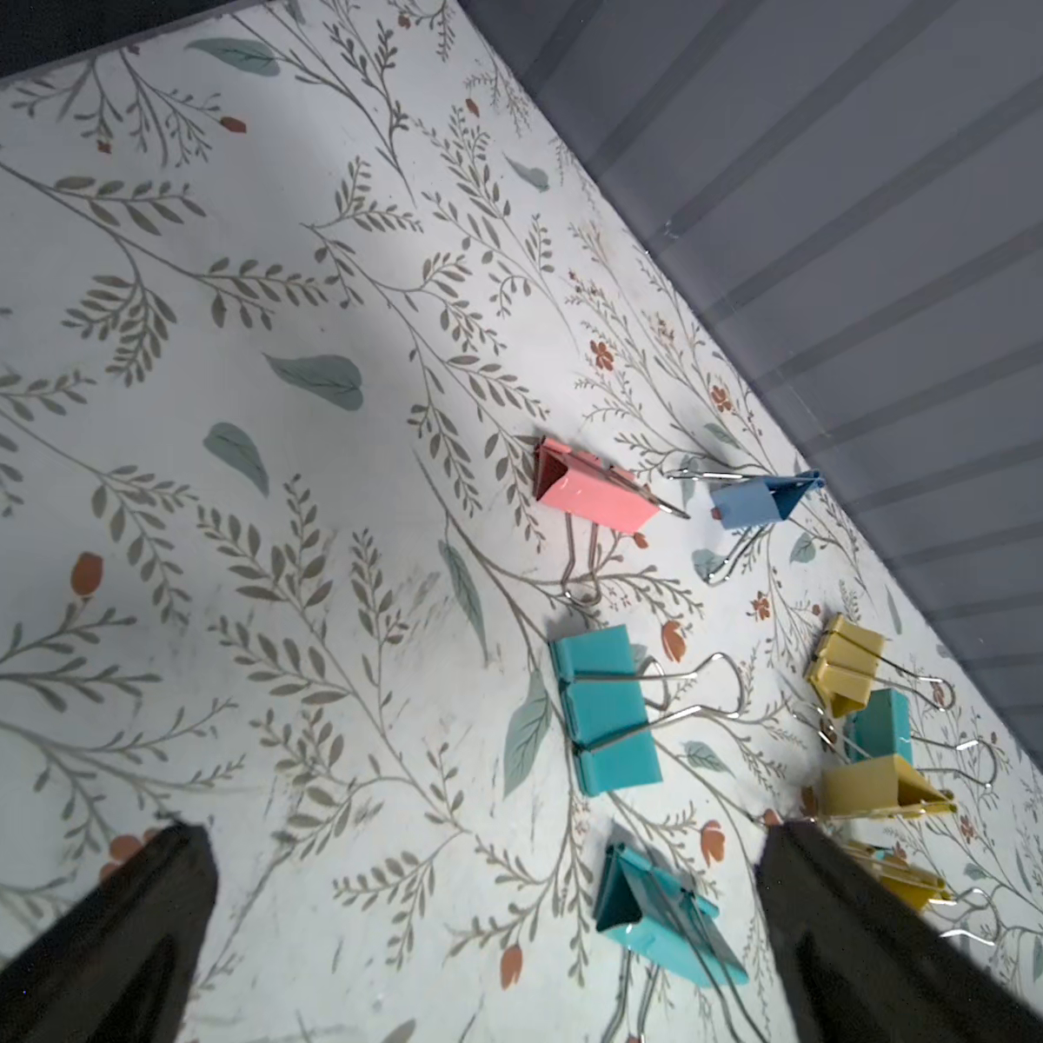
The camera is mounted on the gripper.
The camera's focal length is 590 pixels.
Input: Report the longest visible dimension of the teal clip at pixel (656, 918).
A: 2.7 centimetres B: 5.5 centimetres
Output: B: 5.5 centimetres
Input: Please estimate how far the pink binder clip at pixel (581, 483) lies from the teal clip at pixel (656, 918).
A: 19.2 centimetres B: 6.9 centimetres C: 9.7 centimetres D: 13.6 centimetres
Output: D: 13.6 centimetres
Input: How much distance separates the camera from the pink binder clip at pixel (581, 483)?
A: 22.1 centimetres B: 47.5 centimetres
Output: A: 22.1 centimetres
